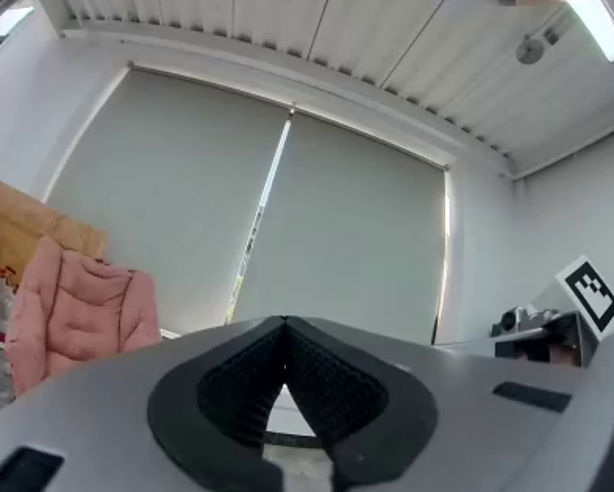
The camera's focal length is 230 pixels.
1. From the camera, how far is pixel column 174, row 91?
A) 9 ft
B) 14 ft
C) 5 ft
C) 5 ft
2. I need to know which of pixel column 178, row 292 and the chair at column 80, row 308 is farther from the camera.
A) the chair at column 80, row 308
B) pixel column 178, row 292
B) pixel column 178, row 292
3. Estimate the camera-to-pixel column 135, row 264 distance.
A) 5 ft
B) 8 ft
A) 5 ft
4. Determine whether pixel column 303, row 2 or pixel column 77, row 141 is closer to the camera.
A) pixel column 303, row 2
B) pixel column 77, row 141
A) pixel column 303, row 2
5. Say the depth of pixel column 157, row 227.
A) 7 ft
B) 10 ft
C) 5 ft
C) 5 ft
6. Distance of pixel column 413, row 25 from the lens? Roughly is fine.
4 ft
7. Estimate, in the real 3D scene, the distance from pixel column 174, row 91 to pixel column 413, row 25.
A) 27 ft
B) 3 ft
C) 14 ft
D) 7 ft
D) 7 ft
